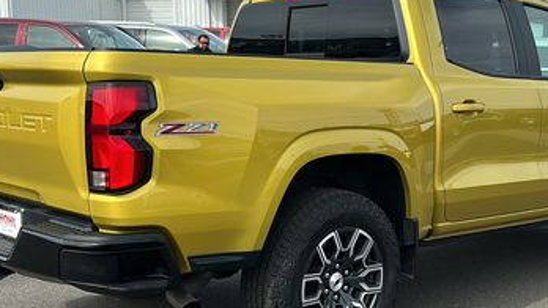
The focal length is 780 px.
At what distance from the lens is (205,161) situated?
311 centimetres

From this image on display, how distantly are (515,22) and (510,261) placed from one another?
1.90 meters

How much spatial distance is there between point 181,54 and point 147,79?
0.19 metres

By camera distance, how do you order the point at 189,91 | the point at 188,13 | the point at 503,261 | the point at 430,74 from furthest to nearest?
the point at 188,13 > the point at 503,261 > the point at 430,74 > the point at 189,91

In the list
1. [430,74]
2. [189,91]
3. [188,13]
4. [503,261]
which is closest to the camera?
[189,91]

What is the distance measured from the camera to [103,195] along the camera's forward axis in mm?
3026

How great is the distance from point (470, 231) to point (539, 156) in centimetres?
69

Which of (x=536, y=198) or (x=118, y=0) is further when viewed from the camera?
(x=118, y=0)

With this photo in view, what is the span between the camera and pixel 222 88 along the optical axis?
124 inches

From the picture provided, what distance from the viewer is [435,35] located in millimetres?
4117

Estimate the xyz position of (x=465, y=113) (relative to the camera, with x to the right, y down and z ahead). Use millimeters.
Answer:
(1008, -212, 4047)

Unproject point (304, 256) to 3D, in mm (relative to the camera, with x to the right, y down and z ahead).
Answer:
(137, 457, 3441)

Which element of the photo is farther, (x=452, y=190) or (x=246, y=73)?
(x=452, y=190)

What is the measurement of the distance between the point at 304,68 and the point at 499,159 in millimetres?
1448

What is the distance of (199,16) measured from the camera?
37729mm

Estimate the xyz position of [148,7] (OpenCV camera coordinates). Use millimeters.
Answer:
(-6315, -7455, 39975)

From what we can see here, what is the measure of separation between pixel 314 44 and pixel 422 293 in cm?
171

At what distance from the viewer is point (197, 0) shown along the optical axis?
37650 millimetres

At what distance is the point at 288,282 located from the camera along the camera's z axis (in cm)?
338

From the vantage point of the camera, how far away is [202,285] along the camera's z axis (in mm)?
3275

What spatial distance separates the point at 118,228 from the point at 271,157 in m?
0.70

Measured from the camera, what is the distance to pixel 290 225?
11.3 ft

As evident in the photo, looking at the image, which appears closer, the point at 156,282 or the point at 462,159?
the point at 156,282
